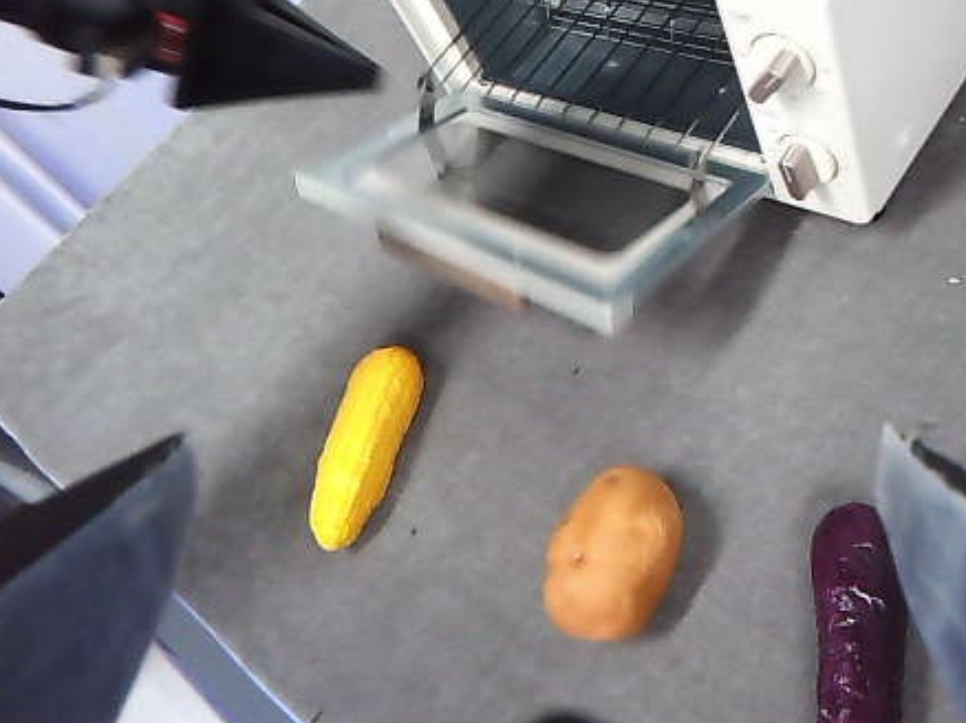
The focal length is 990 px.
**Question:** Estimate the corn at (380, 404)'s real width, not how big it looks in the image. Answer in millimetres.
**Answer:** 42 mm

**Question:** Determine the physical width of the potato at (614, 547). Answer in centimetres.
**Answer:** Something like 6.2 cm.

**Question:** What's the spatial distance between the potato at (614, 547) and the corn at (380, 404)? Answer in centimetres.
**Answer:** Approximately 20.0 cm.

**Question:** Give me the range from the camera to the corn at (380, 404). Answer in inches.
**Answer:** 24.7 in.

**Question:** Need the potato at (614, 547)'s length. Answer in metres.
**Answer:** 0.090 m.

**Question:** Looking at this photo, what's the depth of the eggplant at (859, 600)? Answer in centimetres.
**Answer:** Looks like 45.4 cm.

